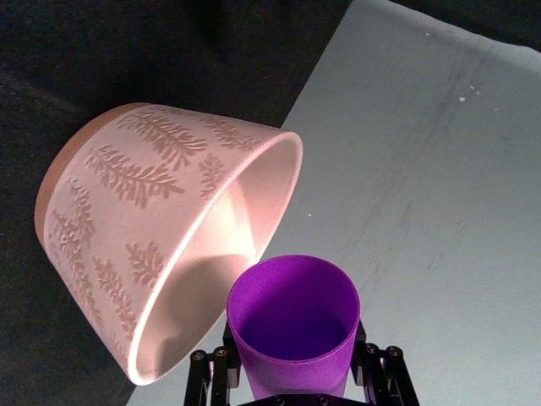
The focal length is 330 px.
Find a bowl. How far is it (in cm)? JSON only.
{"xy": [128, 220], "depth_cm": 11.0}
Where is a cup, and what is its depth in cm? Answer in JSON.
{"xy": [294, 316], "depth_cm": 16.0}
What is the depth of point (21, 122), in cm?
11.9
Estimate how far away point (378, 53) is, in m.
0.643
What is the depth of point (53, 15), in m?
0.111
